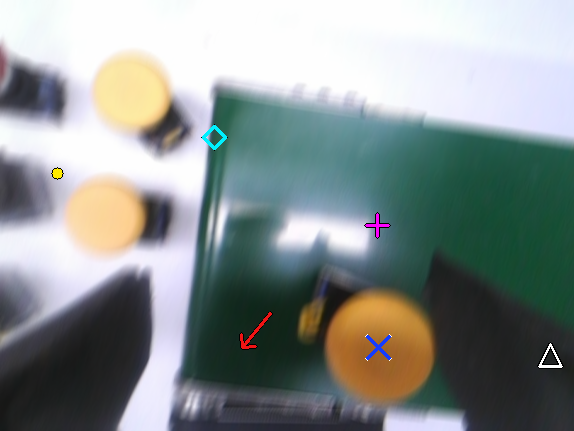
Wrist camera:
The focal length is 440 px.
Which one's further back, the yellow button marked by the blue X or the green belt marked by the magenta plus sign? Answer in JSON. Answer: {"value": "green belt"}
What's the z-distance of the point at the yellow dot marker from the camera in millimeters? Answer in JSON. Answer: {"value_mm": 290}
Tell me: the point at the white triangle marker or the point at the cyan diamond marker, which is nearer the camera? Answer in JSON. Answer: {"value": "point at the white triangle marker"}
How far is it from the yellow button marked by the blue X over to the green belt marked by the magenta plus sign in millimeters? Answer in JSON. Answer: {"value_mm": 90}
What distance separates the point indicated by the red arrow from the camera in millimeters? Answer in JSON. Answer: {"value_mm": 222}
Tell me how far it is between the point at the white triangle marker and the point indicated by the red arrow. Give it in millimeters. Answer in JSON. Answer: {"value_mm": 174}
